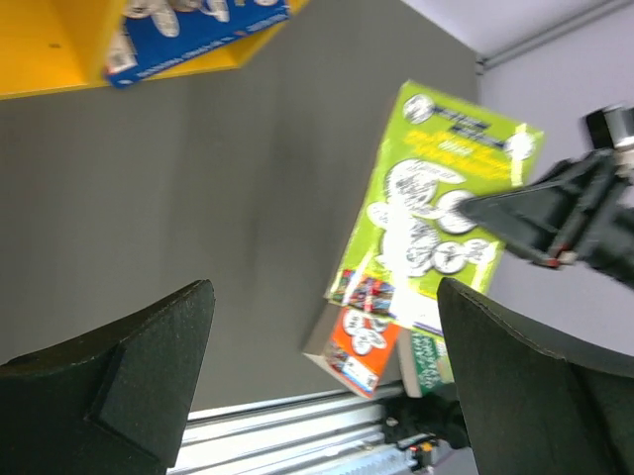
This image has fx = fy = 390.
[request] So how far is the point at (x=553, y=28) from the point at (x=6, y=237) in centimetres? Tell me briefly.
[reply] Straight line: 103.2 centimetres.
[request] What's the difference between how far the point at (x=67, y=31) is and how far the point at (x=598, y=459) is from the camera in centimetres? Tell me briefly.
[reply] 30.7 centimetres.
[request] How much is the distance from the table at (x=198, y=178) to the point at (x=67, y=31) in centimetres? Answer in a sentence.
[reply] They're about 18.7 centimetres apart.
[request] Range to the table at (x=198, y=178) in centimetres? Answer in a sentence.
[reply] The table at (x=198, y=178) sits about 46.1 centimetres away.
